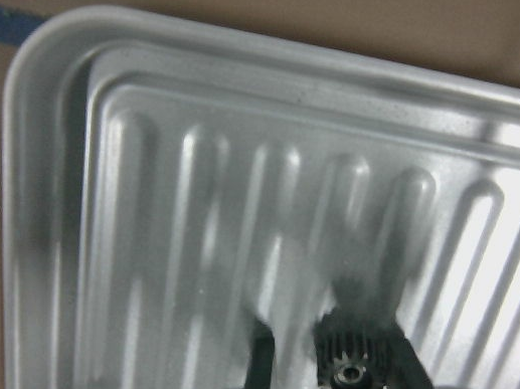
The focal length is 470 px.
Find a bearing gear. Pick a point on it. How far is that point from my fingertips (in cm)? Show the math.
Where the fingertips would meet: at (330, 366), depth ≈ 16.0 cm
Bearing gear: at (350, 344), depth ≈ 14.5 cm
Ahead = object depth - fingertip depth = 14.5 - 16.0 = -1.5 cm
Right of the fingertips ≈ 0.5 cm
Down from the fingertips ≈ -1.2 cm
Total distance = sqrt(ahead^2 + right^2 + down^2) = sqrt((-1.5)^2 + 0.5^2 + (-1.2)^2) = 2.0 cm
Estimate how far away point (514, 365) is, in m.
0.155
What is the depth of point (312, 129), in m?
0.130
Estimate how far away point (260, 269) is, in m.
0.145
